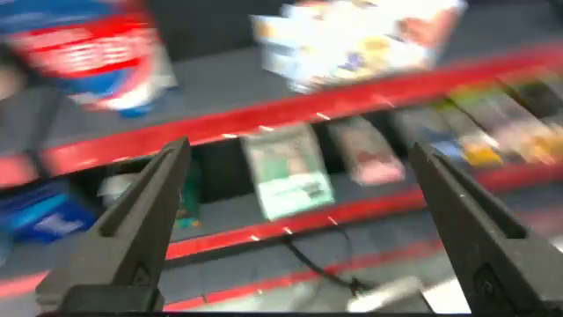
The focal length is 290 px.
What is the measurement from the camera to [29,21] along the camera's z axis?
1.048 ft

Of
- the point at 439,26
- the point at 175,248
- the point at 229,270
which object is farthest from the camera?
the point at 229,270

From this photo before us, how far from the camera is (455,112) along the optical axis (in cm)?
89.2

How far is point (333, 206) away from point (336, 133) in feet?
0.75

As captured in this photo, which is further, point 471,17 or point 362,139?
point 362,139

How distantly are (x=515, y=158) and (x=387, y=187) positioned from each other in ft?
1.27

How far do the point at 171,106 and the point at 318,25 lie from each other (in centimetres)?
23.8

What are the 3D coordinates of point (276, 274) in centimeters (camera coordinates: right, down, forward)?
(-1.7, 40.0, 106.8)

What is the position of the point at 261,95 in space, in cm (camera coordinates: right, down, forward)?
(-2.9, -10.0, 43.0)

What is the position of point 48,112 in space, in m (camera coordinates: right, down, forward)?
(-0.363, -0.081, 0.456)

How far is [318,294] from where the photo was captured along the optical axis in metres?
1.10

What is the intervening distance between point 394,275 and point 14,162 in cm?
114.2

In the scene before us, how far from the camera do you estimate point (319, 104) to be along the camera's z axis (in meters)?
0.43

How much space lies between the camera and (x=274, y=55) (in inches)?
16.70

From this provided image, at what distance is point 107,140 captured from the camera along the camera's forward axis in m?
0.42

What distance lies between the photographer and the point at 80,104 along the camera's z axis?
45.9 cm

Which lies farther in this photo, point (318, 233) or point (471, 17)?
point (318, 233)

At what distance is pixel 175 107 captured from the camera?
43.1 centimetres

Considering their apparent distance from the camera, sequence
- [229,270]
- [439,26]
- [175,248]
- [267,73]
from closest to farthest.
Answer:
[439,26]
[267,73]
[175,248]
[229,270]

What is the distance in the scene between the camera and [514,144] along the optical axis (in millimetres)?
808

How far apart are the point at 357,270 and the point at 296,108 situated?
2.894 feet

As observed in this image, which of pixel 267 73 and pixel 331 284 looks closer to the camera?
pixel 267 73

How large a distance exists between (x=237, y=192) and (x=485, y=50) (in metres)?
0.63
